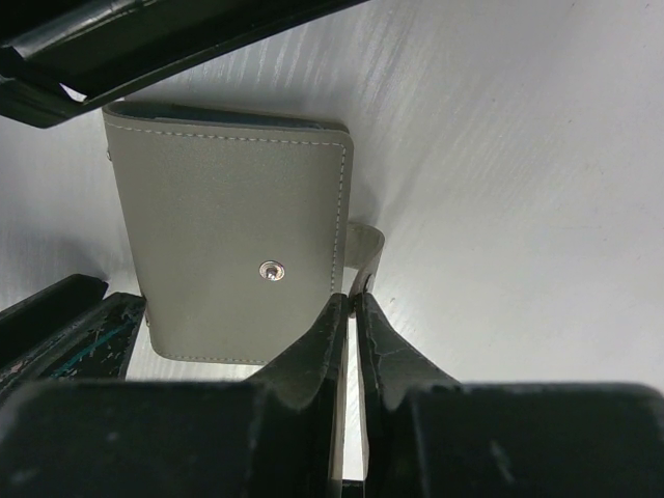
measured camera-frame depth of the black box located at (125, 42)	10.1 centimeters
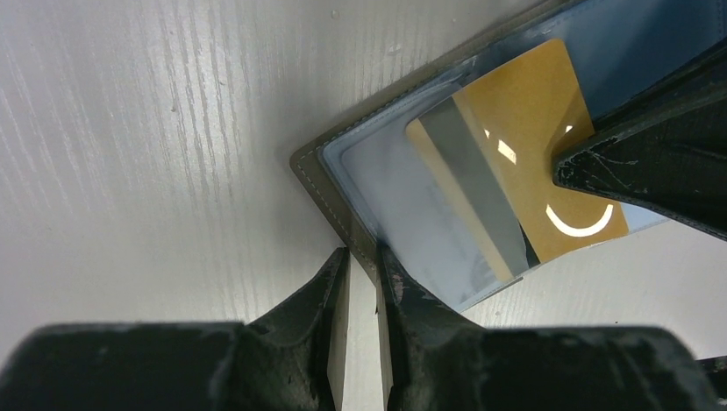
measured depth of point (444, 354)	3.9 centimeters
